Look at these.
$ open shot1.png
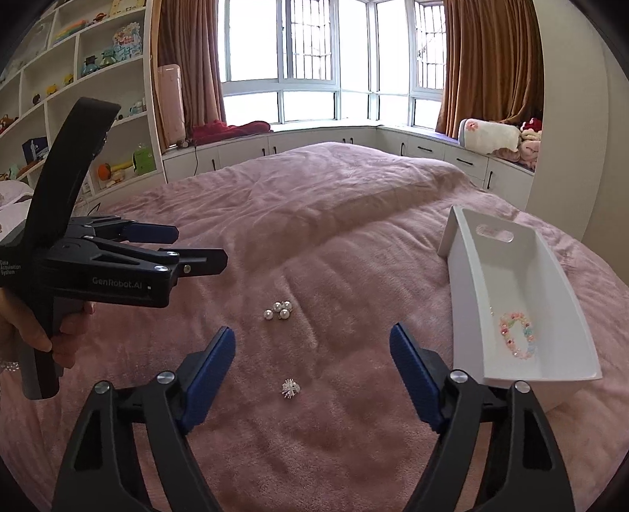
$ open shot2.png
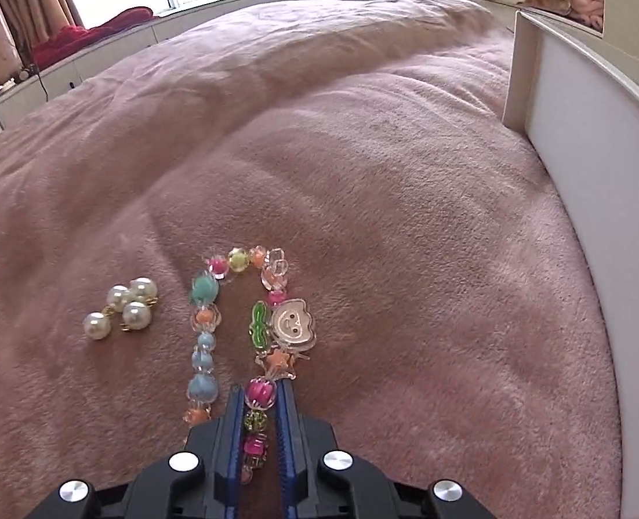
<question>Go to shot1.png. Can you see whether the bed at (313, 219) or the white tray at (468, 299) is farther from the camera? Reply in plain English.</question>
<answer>I'd go with the bed.</answer>
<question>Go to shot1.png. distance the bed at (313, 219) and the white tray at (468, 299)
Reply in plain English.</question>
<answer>Close to 29.3 cm.</answer>
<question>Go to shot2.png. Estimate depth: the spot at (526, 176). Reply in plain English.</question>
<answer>That's 20.2 cm.</answer>
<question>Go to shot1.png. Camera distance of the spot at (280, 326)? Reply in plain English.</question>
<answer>Estimated at 28.0 cm.</answer>
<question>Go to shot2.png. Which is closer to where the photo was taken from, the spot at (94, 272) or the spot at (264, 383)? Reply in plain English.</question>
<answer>The spot at (264, 383), it seems.</answer>
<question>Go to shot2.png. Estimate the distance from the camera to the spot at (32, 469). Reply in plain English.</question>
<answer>9.0 cm.</answer>
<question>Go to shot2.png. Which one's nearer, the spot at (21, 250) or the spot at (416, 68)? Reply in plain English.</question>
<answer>Pretty sure it's the spot at (21, 250).</answer>
